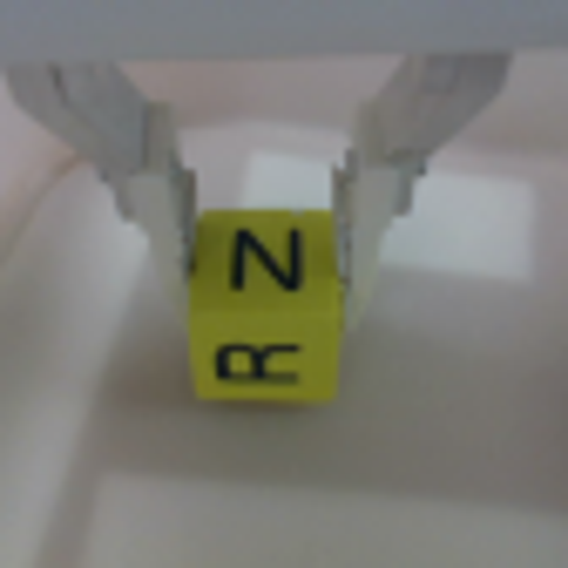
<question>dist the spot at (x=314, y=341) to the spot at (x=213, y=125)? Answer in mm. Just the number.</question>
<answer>113</answer>
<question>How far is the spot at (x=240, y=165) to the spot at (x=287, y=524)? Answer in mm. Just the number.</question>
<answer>127</answer>
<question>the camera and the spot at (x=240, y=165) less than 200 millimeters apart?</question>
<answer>No.</answer>
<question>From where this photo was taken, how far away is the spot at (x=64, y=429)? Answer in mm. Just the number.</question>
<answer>175</answer>
